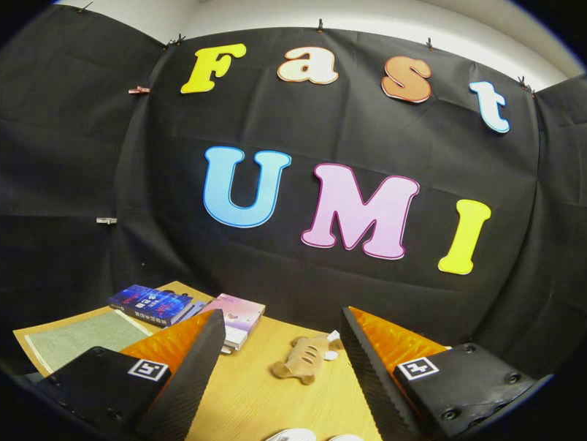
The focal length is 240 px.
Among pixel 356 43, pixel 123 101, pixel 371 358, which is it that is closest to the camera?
pixel 371 358

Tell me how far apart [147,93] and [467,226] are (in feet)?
5.41

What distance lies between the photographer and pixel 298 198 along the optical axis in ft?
2.62

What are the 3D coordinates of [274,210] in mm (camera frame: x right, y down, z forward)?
(-66, -40, 823)

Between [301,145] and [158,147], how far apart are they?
0.67 meters

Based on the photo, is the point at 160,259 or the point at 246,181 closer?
the point at 246,181

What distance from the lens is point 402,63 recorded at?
648 millimetres

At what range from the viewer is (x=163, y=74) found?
91.2 cm

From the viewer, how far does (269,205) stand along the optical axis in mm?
822

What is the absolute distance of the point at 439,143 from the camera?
0.67m

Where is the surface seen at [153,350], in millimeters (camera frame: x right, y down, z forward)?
(-66, 72, 84)

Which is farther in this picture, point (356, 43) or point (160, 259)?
point (160, 259)

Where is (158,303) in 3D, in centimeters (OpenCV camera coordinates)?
(-42.8, 30.7, 63.8)

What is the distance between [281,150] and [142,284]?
0.99m

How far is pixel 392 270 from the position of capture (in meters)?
0.75

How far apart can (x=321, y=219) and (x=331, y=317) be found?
1.370 feet

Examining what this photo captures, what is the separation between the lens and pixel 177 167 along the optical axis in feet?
2.97

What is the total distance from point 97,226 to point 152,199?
1.123 feet

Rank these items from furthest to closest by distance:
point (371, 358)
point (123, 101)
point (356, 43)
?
point (123, 101), point (356, 43), point (371, 358)

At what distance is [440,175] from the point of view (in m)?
0.68

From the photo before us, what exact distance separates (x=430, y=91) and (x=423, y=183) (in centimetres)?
40.9

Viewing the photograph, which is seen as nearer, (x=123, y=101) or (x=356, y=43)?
(x=356, y=43)

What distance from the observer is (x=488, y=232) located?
654 millimetres
